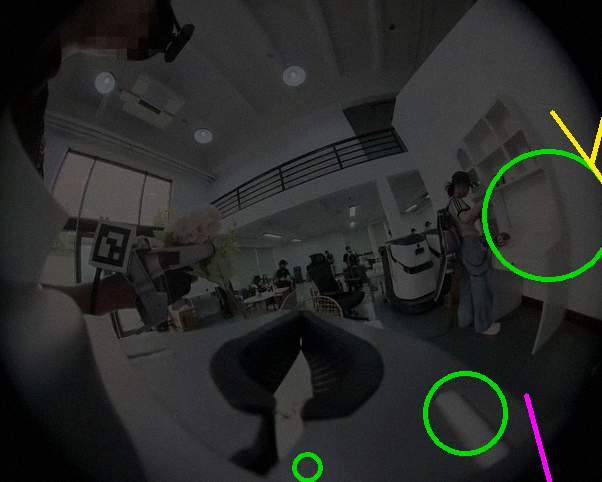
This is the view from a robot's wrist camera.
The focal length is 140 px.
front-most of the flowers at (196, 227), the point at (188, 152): The flowers at (196, 227).
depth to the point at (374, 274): 2.7 m.
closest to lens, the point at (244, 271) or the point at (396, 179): The point at (396, 179).
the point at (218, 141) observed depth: 4.3 m.
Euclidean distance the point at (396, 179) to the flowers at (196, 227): 4.1 m.
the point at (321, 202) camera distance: 3.9 m.
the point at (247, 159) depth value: 4.3 m.
